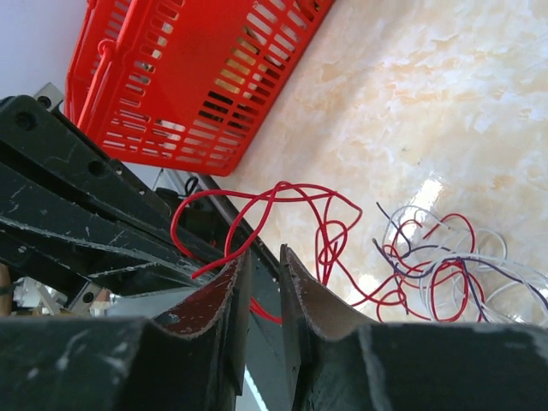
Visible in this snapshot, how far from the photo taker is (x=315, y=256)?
1.286 ft

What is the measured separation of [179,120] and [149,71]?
0.071 meters

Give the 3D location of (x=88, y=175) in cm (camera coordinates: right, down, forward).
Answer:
(-8.1, -1.5, 14.6)

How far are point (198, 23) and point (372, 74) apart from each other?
0.690 feet

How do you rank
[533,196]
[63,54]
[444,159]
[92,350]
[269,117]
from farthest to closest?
[63,54] → [269,117] → [444,159] → [533,196] → [92,350]

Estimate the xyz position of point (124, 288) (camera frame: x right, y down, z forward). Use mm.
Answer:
(-81, 43, 182)

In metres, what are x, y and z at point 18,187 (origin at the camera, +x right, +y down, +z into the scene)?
(-0.102, -0.009, 0.133)

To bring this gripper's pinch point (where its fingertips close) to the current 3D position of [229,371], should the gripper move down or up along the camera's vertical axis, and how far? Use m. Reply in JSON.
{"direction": "down", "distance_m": 0.020}

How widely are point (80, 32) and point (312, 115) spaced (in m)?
0.439

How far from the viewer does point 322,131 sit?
432mm

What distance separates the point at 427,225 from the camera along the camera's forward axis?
306 mm

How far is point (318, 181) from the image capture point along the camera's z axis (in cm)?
42.0

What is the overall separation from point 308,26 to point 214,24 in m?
0.141

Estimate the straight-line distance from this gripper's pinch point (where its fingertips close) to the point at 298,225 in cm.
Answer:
28.4

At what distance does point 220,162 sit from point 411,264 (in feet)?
1.083

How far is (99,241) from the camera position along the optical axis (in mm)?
140

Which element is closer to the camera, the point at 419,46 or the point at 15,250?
the point at 15,250

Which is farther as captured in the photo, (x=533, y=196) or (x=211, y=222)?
(x=211, y=222)

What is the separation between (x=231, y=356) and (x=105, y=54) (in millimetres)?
367

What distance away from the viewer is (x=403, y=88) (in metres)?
0.354

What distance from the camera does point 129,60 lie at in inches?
14.41

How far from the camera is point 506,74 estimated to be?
282mm

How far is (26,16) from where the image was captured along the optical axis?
0.555 m

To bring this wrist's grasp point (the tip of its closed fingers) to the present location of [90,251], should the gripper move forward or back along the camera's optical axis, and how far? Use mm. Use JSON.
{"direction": "forward", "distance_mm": 20}

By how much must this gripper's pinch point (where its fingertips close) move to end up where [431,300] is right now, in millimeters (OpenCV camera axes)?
(141, 60, 141)

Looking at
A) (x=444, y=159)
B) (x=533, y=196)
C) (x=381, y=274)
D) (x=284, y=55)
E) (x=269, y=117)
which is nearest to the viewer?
(x=533, y=196)

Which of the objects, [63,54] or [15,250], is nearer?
[15,250]
